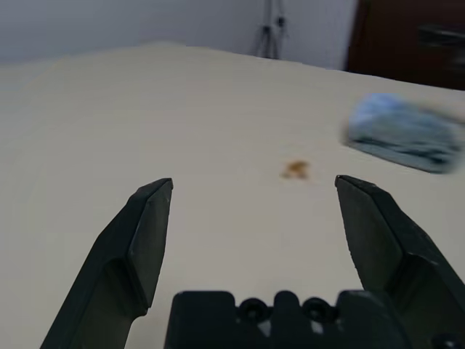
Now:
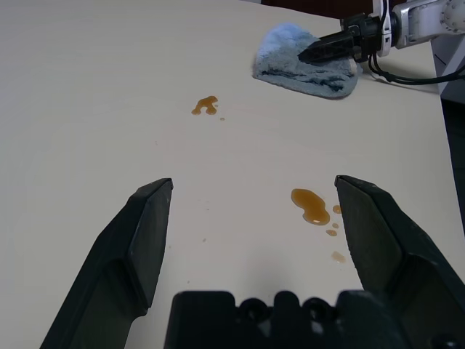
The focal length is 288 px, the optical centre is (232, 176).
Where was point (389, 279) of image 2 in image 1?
on the gripper
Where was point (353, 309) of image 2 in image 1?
on the gripper
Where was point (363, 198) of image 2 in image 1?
on the gripper
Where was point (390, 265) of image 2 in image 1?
on the gripper
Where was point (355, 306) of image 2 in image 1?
on the gripper
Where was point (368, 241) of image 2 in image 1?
on the gripper
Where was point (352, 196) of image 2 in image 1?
on the gripper
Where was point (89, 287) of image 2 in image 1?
on the gripper
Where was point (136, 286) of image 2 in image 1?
on the gripper
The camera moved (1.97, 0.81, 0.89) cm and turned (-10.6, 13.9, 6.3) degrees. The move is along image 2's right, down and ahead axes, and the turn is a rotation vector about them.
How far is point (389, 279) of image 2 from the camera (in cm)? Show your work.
In image 1: it moves with the camera, so can't triangulate
Estimated depth ~ 8.2 cm
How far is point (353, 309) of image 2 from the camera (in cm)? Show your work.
In image 1: it moves with the camera, so can't triangulate
Estimated depth ~ 6.3 cm
